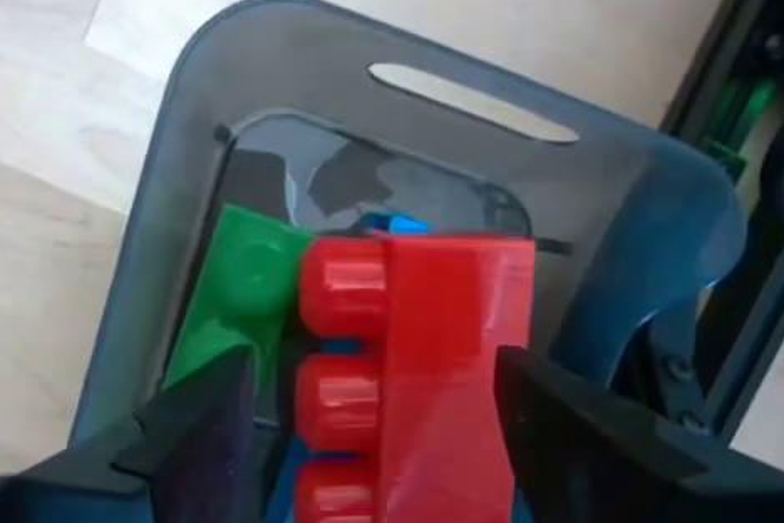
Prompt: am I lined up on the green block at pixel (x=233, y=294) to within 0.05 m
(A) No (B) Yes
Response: B

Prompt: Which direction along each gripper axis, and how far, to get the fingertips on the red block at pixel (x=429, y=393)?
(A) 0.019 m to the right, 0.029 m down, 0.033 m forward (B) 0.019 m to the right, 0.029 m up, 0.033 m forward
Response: A

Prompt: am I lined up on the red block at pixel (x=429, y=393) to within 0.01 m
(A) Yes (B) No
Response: B

